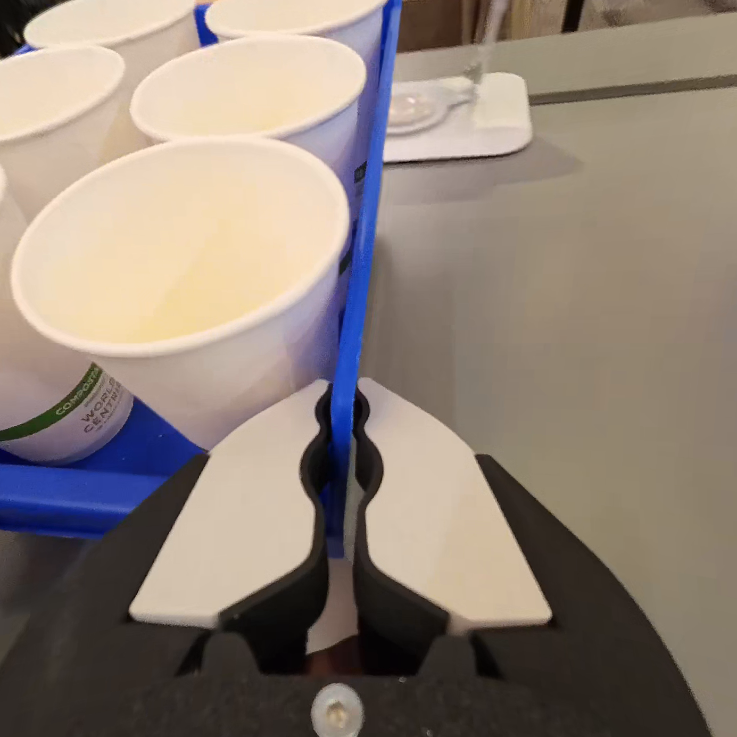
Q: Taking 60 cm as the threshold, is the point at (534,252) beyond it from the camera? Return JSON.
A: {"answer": false}
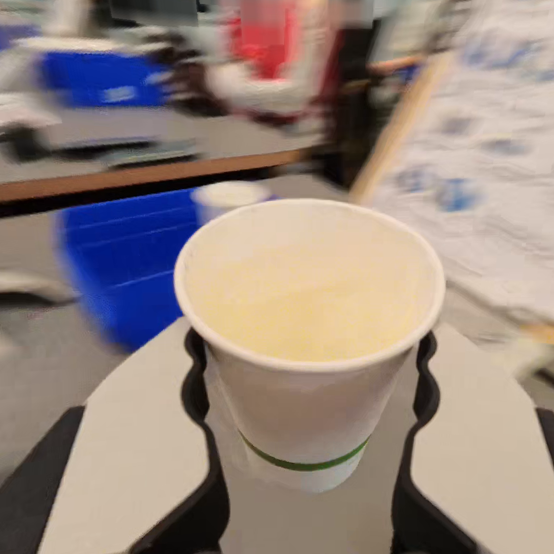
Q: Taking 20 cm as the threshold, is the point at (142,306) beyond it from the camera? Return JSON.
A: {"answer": true}
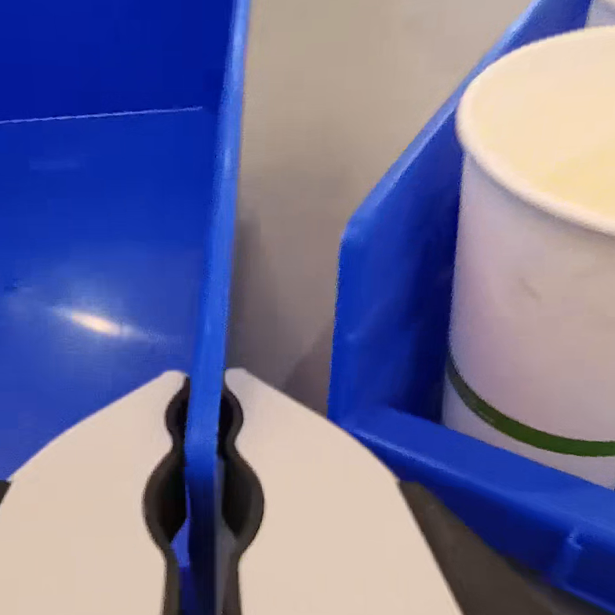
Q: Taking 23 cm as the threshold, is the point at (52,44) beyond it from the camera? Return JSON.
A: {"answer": true}
